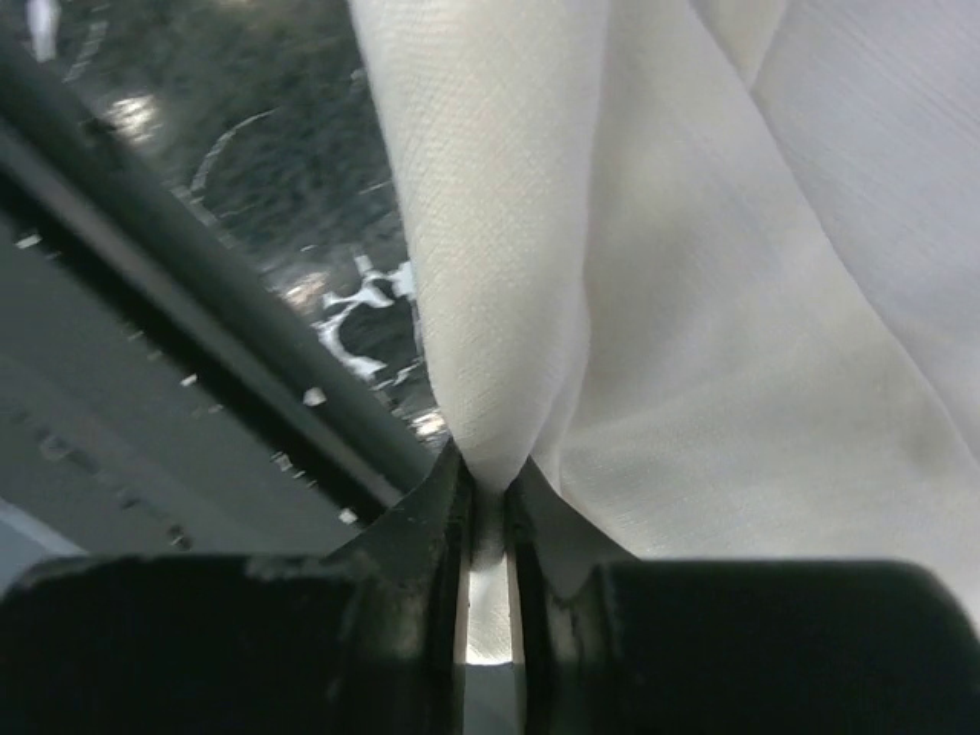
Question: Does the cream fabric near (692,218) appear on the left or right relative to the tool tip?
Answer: Right.

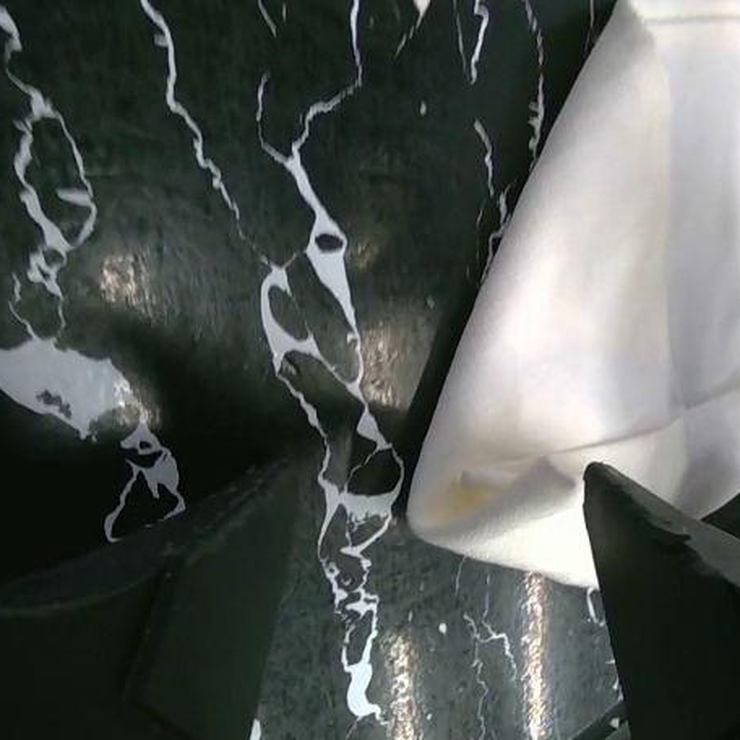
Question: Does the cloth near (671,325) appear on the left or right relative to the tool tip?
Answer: Right.

